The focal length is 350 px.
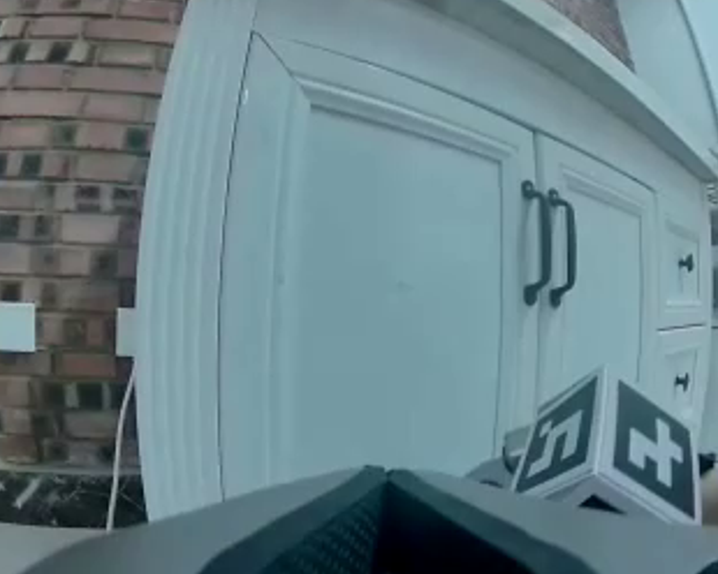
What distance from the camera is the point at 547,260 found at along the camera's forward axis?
0.33 m

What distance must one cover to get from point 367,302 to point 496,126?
8.86 inches

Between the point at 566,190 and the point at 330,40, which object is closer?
the point at 330,40

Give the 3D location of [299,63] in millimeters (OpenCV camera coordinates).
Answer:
(-47, -172, 243)

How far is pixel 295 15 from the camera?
0.788 feet

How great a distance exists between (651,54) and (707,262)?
5.461ft

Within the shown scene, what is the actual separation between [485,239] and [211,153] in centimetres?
24.2

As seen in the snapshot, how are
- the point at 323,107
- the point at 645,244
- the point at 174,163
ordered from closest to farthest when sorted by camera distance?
1. the point at 174,163
2. the point at 323,107
3. the point at 645,244

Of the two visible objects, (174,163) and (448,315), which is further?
(448,315)

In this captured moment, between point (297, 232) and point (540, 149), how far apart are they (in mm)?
288

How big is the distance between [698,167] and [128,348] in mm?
1199

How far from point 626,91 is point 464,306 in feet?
1.34

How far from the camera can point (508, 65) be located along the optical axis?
0.33 metres

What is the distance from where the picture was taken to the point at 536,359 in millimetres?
339

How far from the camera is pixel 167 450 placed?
0.20 m

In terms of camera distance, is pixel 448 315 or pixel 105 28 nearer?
pixel 448 315

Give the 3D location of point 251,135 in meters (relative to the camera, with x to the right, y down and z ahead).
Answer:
(-0.076, -0.106, 0.231)

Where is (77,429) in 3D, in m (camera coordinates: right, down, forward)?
(-0.534, 0.265, 0.539)

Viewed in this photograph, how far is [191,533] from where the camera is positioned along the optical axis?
2.50 inches

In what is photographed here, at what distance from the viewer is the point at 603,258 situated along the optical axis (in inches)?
15.48

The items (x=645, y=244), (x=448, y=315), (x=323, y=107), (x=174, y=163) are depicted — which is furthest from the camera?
(x=645, y=244)

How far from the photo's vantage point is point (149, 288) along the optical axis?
20.4 centimetres

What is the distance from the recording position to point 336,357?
25.7cm
